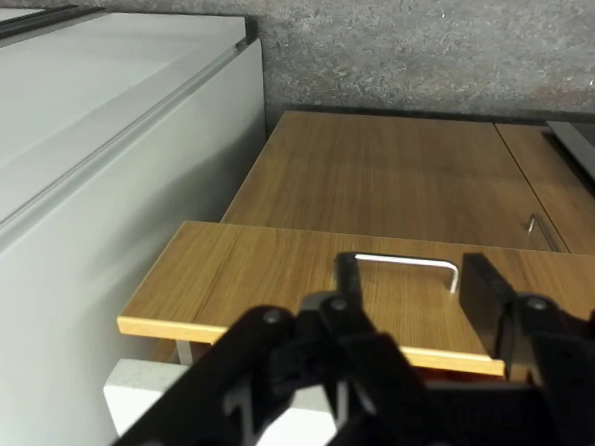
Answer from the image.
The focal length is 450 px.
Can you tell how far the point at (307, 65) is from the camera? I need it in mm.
The point at (307, 65) sits about 1065 mm away.
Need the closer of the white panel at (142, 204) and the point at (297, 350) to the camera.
The point at (297, 350), by the look of it.
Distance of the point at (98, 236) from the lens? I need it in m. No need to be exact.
The depth is 0.48 m.
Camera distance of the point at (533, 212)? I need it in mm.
Roughly 638 mm.
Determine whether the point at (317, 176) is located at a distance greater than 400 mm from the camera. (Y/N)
Y
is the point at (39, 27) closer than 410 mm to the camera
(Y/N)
N
